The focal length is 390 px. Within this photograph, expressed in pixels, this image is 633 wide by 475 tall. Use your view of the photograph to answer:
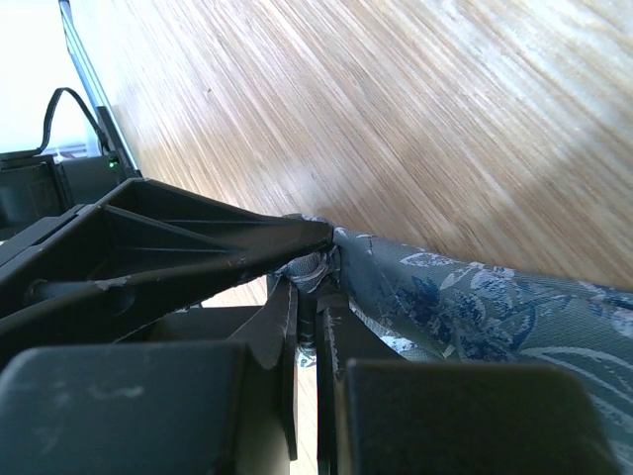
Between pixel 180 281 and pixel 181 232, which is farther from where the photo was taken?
pixel 181 232

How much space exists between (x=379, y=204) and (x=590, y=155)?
64 mm

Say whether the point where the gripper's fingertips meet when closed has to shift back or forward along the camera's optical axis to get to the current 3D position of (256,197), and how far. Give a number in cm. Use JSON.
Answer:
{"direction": "forward", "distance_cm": 5.7}

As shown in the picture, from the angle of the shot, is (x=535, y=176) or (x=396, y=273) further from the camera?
(x=396, y=273)

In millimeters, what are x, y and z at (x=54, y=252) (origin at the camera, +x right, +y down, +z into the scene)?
(-74, 4, 109)

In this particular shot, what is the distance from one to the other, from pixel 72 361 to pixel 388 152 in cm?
10.5

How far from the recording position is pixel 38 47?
0.593 meters

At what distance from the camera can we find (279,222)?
147 mm

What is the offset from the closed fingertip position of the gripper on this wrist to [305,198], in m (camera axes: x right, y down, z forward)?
(-0.003, -0.035, 0.019)

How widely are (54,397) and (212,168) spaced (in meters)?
0.229

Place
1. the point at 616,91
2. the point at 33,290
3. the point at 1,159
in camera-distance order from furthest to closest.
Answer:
the point at 1,159, the point at 33,290, the point at 616,91

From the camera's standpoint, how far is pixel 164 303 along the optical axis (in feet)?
0.360

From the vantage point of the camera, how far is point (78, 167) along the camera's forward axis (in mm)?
429

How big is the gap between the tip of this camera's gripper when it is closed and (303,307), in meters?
0.018

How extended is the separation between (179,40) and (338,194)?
0.164 meters

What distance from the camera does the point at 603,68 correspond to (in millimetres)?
71

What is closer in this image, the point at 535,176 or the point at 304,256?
the point at 535,176

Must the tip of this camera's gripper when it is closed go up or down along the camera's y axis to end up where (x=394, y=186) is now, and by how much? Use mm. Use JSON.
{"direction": "up", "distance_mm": 34}

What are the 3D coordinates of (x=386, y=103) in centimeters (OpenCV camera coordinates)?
(2.1, -4.0, 11.6)

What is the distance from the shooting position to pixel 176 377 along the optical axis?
0.107ft

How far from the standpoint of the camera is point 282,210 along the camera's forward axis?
188 mm

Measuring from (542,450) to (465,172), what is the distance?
0.082 m

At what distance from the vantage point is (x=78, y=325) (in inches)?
3.69

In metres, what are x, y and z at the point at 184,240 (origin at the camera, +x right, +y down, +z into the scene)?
(-0.046, 0.001, 0.132)

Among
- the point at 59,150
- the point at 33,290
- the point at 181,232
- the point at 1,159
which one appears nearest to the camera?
the point at 33,290

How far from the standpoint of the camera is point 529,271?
94 mm

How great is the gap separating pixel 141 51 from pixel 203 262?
264 millimetres
